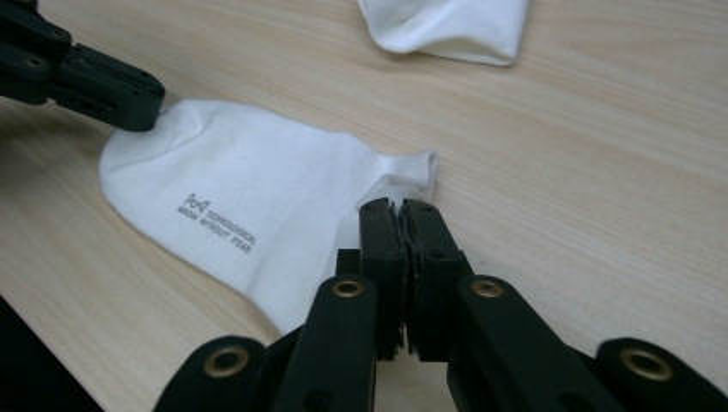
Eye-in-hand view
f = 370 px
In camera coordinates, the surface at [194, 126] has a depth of 0.186 m.
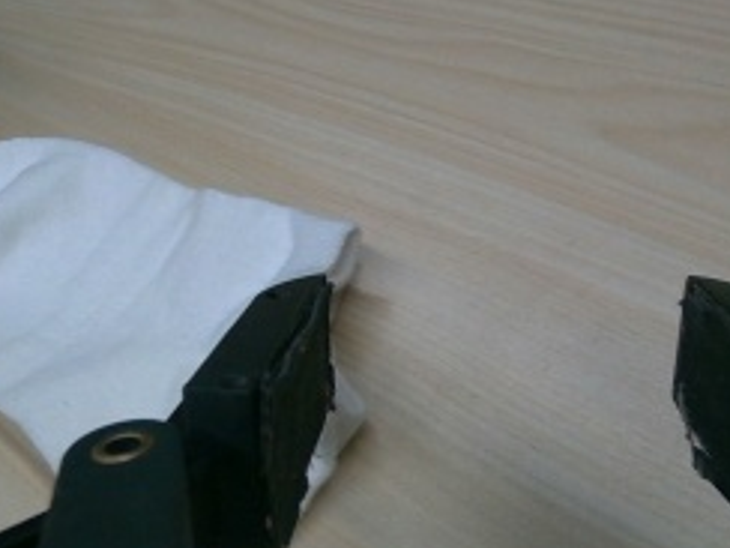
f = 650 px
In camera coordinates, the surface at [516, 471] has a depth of 0.138 m.
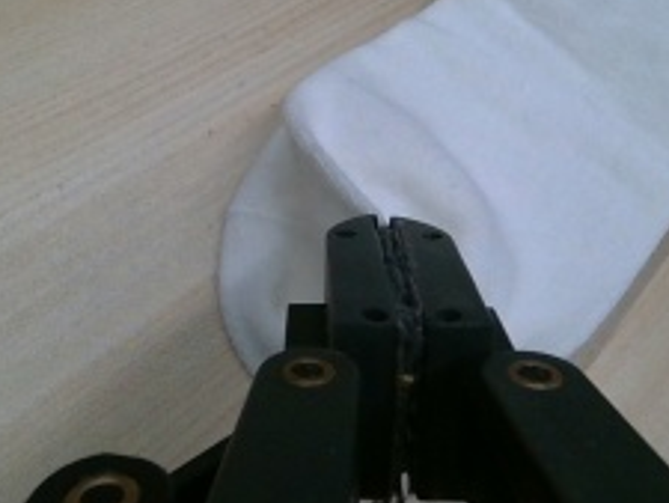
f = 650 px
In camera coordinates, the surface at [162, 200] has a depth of 0.135 m.
